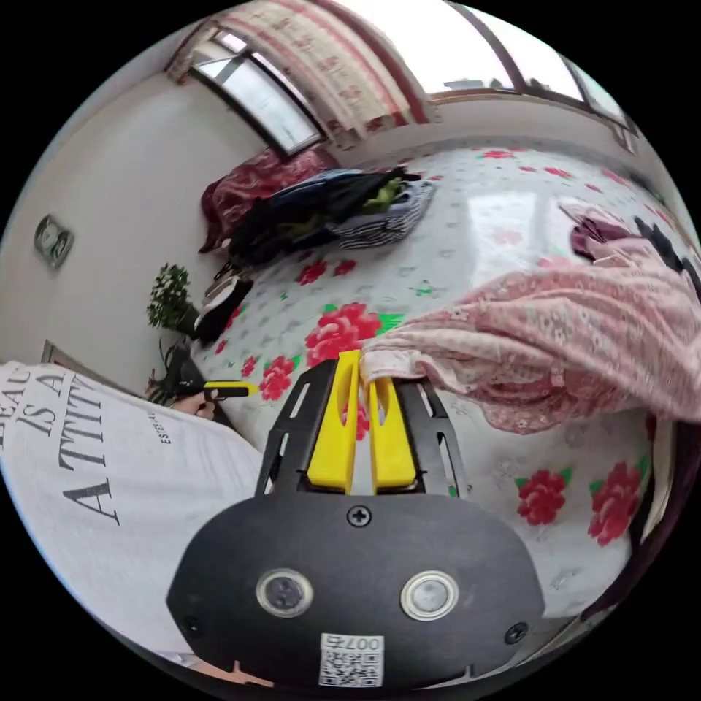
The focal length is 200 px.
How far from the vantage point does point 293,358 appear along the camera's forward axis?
18.09 inches

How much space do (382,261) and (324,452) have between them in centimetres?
49.7

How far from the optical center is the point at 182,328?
82.4 cm

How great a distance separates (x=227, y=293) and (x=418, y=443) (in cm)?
94.2

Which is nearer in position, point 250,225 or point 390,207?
point 390,207

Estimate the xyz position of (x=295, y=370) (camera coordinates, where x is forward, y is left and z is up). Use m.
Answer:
(0.438, 0.121, -0.028)

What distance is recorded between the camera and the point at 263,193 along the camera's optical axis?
36.94 inches

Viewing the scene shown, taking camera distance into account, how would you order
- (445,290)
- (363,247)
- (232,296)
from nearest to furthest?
1. (445,290)
2. (363,247)
3. (232,296)

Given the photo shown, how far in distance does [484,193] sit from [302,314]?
2.248ft

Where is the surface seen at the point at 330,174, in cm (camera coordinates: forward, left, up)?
(48.3, 6.3, 56.5)

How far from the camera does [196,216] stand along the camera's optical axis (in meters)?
0.96

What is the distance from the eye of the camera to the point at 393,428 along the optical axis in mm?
73

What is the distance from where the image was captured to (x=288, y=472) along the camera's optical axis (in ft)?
0.20

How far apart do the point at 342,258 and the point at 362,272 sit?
0.12 metres

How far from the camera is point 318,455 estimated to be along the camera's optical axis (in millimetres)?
66

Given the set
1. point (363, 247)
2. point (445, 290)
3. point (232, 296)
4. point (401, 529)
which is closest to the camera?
point (401, 529)

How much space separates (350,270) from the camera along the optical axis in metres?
0.52

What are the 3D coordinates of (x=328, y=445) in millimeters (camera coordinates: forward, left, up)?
(69, 8, -31)

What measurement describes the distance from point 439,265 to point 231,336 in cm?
71.2

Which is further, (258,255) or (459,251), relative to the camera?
(258,255)

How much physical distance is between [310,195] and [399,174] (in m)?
0.26

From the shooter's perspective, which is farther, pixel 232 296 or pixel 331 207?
pixel 232 296

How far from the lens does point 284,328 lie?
53.4 centimetres
